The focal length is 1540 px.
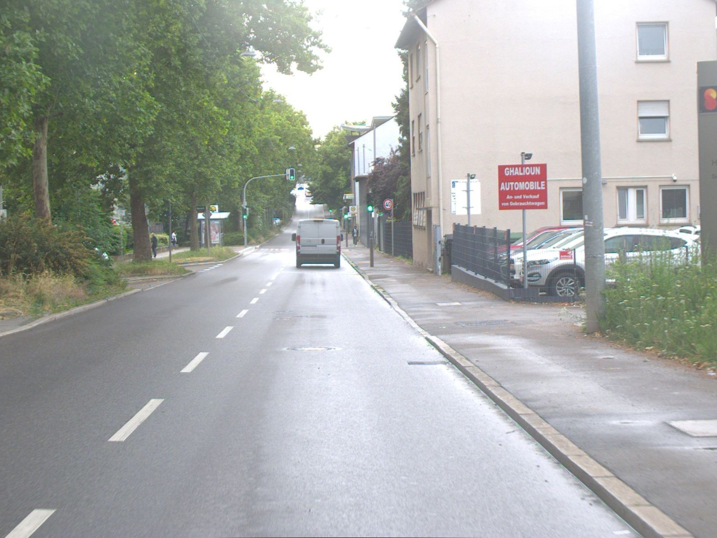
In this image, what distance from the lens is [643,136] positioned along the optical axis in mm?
55535

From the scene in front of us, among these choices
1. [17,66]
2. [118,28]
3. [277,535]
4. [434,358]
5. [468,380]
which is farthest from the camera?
[118,28]

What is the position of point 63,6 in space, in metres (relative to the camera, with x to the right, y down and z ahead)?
(-5.01, -4.43, 26.00)

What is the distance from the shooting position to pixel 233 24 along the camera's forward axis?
5766 centimetres

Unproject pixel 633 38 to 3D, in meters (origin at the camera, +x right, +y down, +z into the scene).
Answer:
(9.90, -8.23, 55.34)

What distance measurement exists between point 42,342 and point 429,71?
137ft

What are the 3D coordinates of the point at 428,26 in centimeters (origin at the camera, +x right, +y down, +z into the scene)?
(272, -939, 5994)

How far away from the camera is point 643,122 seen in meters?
55.5

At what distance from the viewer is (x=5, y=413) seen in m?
13.8

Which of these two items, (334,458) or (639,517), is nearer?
(639,517)

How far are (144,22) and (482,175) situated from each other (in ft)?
61.1

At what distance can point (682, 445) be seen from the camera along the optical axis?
10.9m

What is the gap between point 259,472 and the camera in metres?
10.3

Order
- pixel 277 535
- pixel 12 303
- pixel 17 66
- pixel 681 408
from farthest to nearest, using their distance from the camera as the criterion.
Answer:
pixel 12 303 → pixel 17 66 → pixel 681 408 → pixel 277 535

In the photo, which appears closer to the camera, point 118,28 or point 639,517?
point 639,517

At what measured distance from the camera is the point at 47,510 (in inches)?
344

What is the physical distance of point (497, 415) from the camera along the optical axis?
1346 centimetres

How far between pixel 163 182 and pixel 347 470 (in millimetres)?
46475

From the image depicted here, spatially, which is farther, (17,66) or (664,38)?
(664,38)

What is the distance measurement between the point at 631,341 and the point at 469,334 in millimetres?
3828

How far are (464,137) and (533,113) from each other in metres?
2.59

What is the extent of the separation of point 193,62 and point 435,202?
12.8 meters

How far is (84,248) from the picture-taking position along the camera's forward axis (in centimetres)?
3476
